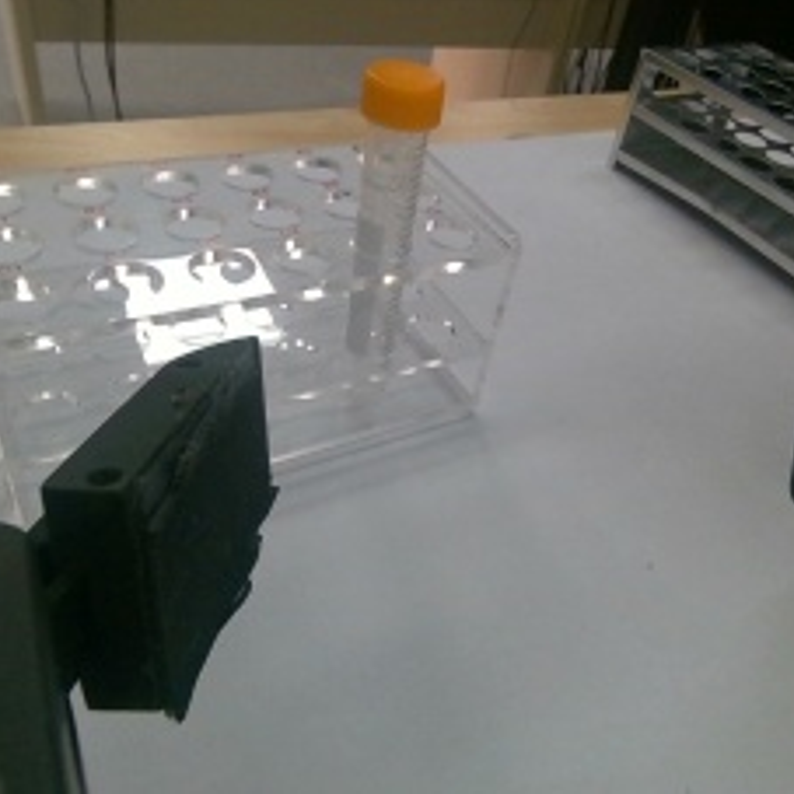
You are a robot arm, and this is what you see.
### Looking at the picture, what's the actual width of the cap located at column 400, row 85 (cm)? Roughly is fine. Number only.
2

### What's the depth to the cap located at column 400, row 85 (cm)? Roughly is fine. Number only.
19

